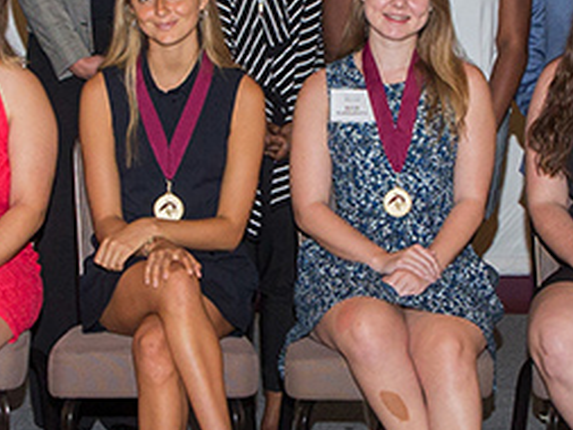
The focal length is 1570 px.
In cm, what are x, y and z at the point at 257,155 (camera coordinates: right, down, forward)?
(-7, -13, 352)

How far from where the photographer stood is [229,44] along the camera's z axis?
12.6ft

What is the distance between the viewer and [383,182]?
3481mm

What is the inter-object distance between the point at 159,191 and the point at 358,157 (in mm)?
455

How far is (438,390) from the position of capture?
3.26 meters

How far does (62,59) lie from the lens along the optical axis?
4.02m

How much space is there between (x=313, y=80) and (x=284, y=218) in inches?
17.0

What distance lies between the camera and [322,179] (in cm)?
350

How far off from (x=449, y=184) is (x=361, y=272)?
292 millimetres

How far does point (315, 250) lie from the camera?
352 cm

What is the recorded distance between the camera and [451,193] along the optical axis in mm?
3534

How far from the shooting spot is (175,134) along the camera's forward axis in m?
3.51

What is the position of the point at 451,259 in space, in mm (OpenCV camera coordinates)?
(362, 96, 3439)

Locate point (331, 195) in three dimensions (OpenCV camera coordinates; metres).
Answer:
(0.10, -0.04, 3.56)

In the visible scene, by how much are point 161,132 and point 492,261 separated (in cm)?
235

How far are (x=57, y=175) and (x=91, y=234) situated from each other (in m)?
0.36

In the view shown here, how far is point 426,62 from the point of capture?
11.5 ft
